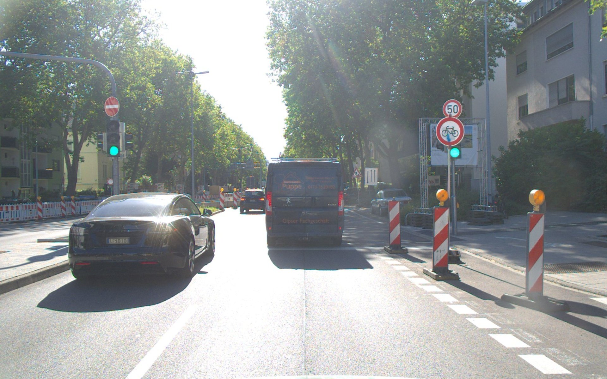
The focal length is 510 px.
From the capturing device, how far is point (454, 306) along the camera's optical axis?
6.60 m

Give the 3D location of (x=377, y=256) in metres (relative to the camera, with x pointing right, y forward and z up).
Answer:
(1.53, 11.27, -1.49)

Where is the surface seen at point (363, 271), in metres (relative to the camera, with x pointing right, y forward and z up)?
(1.01, 9.41, -1.49)

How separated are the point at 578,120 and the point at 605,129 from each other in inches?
145

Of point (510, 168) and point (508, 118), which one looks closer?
point (510, 168)

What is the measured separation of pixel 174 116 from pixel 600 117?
45.0 metres

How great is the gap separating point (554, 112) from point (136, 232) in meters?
29.0

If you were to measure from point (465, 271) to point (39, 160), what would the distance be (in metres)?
59.8

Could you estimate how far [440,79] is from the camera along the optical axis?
32.9 metres

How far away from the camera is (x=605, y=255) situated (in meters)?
10.7

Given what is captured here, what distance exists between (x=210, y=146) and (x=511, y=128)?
45922mm

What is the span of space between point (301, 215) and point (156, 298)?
592 cm

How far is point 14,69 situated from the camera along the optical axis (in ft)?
122

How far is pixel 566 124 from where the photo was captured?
25171 mm

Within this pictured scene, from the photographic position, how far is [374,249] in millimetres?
12454

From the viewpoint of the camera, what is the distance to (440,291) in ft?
24.5

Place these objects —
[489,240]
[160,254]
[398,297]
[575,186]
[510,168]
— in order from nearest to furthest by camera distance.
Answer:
[398,297] < [160,254] < [489,240] < [575,186] < [510,168]

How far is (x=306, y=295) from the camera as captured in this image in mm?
7308

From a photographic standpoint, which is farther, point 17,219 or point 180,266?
point 17,219

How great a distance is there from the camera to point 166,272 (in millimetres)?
7621

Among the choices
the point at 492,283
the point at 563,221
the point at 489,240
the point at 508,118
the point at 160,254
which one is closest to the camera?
the point at 160,254

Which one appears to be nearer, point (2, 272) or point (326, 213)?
point (2, 272)

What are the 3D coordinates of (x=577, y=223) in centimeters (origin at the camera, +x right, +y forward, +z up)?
(917, 1739, -121)
